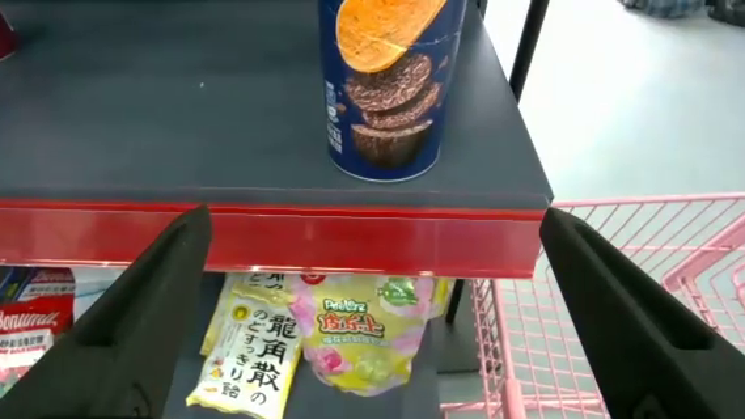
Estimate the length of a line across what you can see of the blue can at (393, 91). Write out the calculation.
True size ≈ 5.8 cm
Edges: (325, 91), (447, 91)
Size in pixels = 447 - 325 = 122 px
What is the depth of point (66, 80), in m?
0.33
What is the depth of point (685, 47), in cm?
232.3
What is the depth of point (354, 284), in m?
0.47
